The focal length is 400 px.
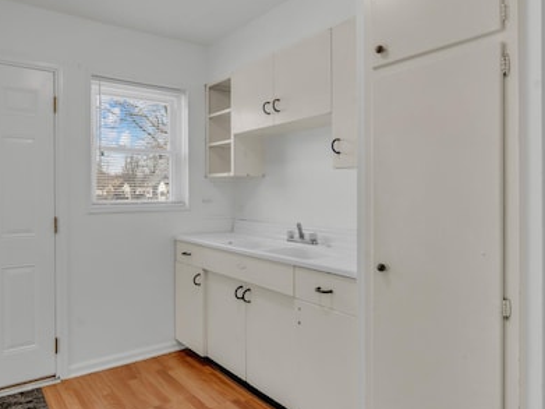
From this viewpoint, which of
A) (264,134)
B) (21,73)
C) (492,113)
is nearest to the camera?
(492,113)

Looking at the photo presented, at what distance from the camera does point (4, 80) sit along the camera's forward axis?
231 centimetres

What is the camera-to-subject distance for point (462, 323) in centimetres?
133

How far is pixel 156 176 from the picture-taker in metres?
3.13

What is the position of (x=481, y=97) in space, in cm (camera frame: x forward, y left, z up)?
(128, -60, 32)

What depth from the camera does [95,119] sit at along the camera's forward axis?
278 cm

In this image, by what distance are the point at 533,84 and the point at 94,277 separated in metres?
2.61

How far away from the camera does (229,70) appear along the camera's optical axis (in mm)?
3119

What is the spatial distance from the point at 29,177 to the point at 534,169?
2589 mm

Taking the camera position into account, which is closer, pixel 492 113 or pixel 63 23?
pixel 492 113

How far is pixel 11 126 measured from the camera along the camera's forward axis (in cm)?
233

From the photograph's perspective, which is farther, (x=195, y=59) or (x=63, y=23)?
(x=195, y=59)

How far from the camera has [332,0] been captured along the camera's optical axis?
2374mm

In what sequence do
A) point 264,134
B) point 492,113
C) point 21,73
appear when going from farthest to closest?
1. point 264,134
2. point 21,73
3. point 492,113

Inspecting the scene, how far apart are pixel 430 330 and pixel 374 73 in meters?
0.93

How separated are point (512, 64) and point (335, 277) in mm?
1053

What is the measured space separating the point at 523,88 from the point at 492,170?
0.77 feet

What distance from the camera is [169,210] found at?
3082 millimetres

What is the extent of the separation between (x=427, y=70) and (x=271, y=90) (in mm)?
1365

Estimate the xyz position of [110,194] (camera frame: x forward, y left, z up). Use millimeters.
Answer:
(2869, 1234, 75)

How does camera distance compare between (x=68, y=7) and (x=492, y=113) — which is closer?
(x=492, y=113)

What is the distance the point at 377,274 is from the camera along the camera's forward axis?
1.56 meters

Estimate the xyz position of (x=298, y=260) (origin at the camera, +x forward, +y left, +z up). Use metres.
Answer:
(2.05, -0.12, -0.28)
